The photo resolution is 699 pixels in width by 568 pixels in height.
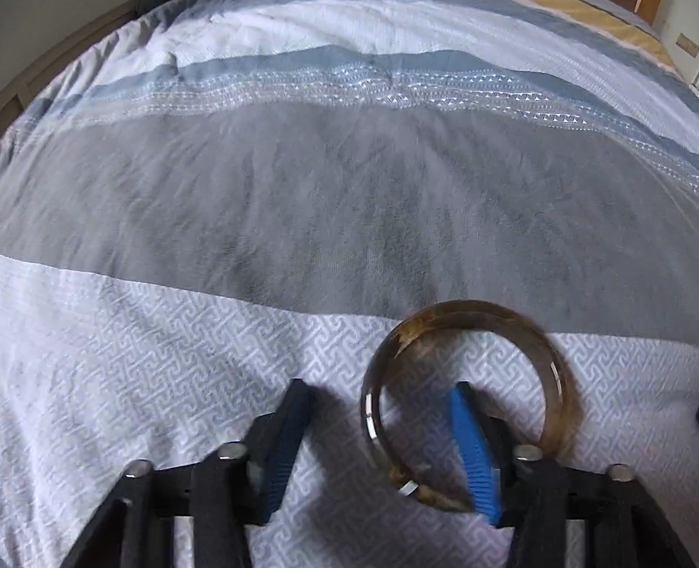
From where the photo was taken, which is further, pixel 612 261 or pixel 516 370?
pixel 612 261

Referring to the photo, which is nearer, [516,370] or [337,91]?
[516,370]

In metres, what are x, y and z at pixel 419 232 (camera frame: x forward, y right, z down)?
(0.138, 0.029, -0.022)

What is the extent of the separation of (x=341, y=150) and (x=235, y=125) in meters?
0.082

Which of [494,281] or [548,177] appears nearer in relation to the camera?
[494,281]

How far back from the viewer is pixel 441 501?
0.258 ft

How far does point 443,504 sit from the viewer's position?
0.257ft

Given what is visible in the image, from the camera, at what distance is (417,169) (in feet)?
0.522

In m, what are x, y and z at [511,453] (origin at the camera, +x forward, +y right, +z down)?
(0.068, 0.040, 0.042)

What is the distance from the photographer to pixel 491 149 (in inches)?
6.56

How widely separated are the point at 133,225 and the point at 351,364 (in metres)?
0.139

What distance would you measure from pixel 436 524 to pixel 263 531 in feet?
0.179

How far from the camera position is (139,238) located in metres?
0.146

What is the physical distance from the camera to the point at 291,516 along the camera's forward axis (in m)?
0.083

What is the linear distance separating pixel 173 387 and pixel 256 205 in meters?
0.090

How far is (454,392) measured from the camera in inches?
3.85

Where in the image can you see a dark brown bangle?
(556, 373)

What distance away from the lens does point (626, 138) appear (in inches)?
7.47

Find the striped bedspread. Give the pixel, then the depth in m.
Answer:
(318,206), 0.149 m
